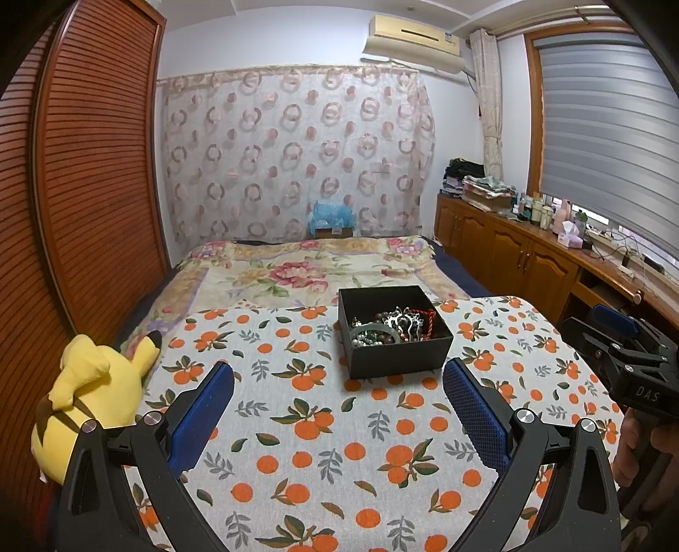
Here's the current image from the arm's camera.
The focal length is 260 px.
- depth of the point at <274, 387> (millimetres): 293
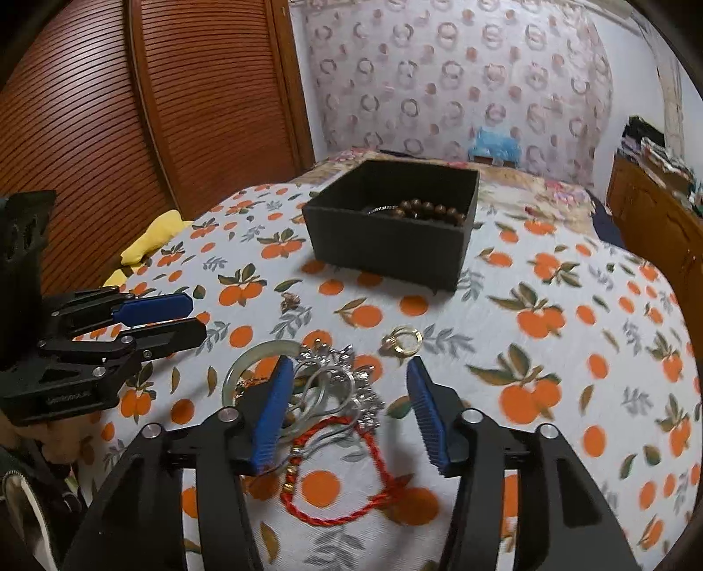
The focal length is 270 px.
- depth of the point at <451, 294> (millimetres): 196
